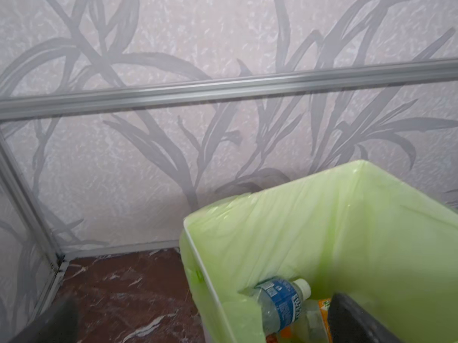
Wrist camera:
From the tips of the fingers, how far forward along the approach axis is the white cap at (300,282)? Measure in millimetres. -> 237 millimetres
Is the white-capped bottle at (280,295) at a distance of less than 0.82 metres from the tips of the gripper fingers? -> yes
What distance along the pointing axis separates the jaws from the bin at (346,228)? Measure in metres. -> 0.270 metres
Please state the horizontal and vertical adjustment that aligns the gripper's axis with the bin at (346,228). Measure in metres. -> right by 0.240 metres and down by 0.193 metres
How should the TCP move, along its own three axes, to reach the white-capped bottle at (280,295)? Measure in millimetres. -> right by 121 millimetres, down by 261 millimetres and forward by 207 millimetres
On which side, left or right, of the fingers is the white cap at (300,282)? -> right
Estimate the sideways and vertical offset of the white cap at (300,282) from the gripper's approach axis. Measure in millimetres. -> right by 166 millimetres and down by 272 millimetres
